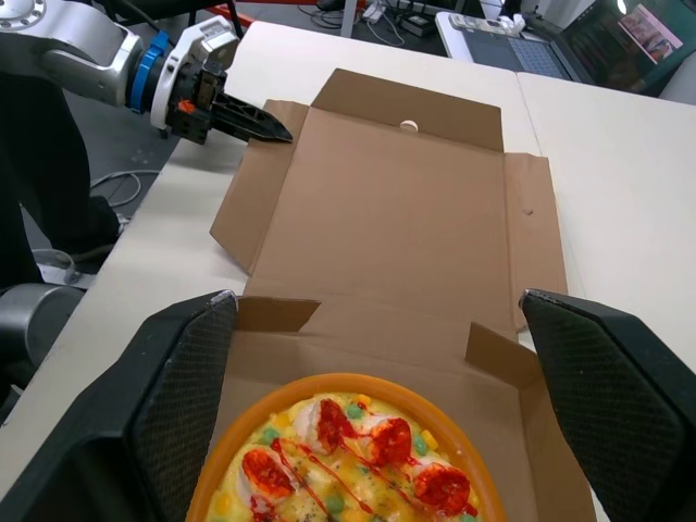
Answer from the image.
### Which has the lower depth value, the spot at pixel [514, 223] or the spot at pixel [506, 371]?
The spot at pixel [506, 371]

### how much deeper in the frame is the spot at pixel [485, 272] than the spot at pixel [221, 345]
Report lengths in cm. Round it.
27 cm

### Need depth of the spot at pixel [581, 448] from the camera. Report lengths in cm. Round it.
8 cm

